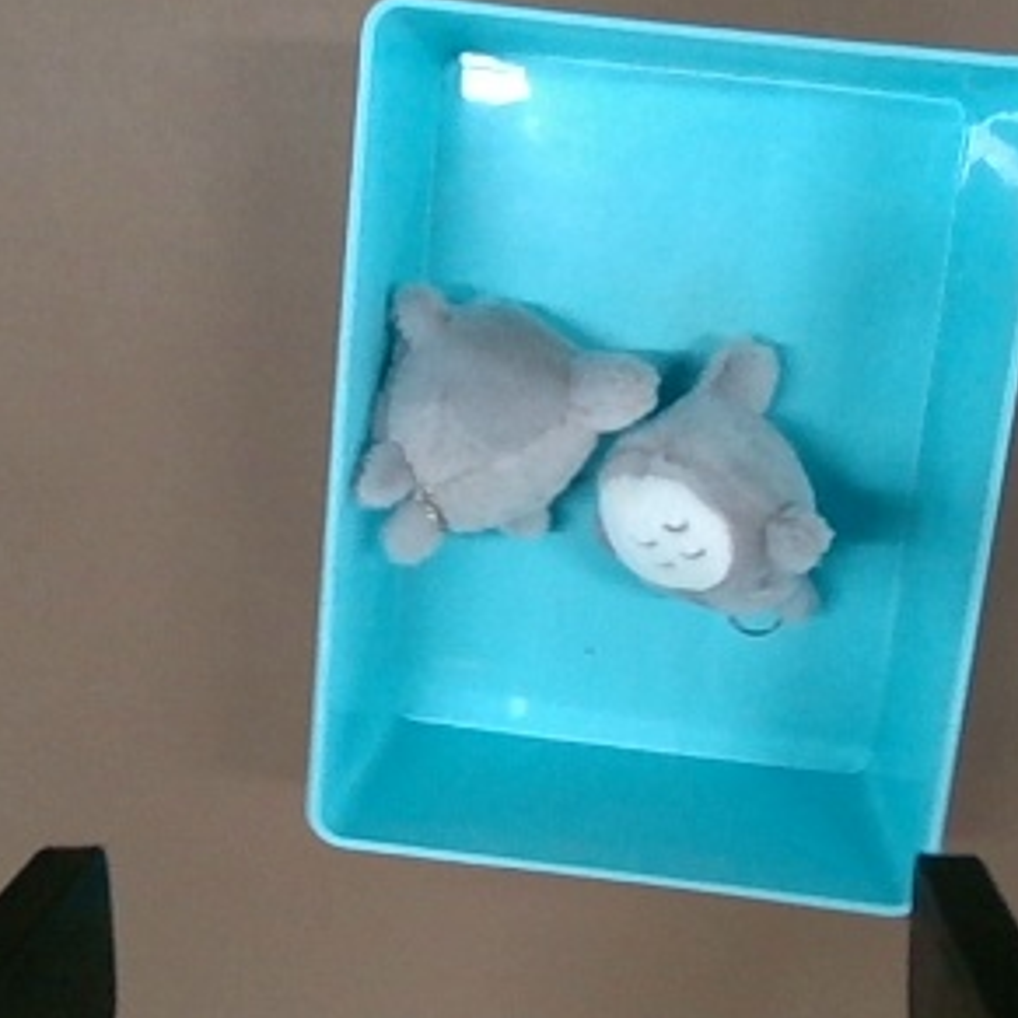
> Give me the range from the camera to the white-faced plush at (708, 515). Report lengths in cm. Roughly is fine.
about 52 cm
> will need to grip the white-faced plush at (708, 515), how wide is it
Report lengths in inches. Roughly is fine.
about 3 in
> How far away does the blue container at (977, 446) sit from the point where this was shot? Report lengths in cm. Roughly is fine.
about 50 cm
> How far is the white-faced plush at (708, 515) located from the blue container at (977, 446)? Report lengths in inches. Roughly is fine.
about 4 in
